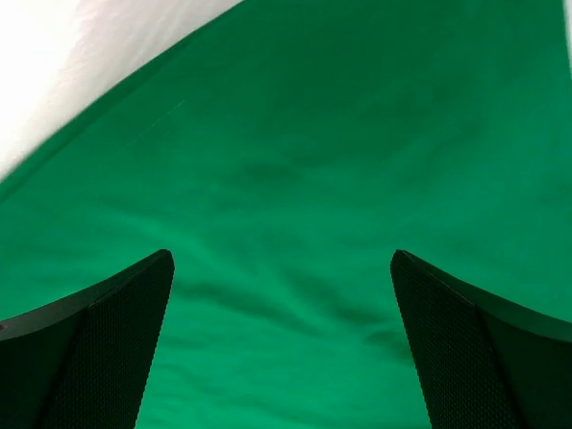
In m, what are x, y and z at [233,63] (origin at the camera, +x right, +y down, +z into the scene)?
(-0.020, -0.056, 0.140)

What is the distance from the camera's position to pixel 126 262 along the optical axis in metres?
0.198

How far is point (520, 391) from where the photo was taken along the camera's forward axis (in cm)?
7.0

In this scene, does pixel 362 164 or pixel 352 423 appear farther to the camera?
pixel 352 423

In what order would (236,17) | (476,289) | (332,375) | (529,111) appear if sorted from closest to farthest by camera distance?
(476,289)
(236,17)
(529,111)
(332,375)

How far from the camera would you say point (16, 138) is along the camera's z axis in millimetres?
155

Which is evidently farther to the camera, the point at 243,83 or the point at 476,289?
the point at 243,83

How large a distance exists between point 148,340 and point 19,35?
11.5cm

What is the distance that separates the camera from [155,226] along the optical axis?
184 millimetres

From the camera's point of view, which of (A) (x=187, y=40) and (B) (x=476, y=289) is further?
(A) (x=187, y=40)

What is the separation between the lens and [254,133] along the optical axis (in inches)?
6.15

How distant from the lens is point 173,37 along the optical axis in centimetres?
13.4

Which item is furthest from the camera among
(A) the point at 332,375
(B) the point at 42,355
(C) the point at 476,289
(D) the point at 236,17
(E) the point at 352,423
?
(E) the point at 352,423

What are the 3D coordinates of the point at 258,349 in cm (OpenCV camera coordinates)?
(-1.9, 8.9, 25.0)

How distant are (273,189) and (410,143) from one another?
6.4cm

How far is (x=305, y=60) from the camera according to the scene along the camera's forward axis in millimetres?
139

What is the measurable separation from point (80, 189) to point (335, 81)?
4.77 inches

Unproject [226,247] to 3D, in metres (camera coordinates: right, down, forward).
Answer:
(-0.031, 0.017, 0.194)

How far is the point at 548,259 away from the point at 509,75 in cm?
11.7

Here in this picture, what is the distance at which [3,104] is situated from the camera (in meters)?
0.146

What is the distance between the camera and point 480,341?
0.084 metres

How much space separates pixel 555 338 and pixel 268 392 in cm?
25.4

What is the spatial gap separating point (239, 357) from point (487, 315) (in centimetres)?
20.2
